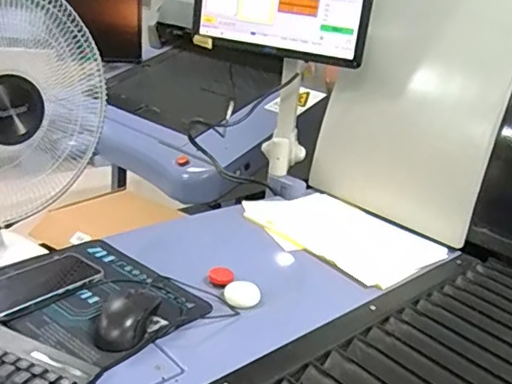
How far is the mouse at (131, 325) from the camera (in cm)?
61.7
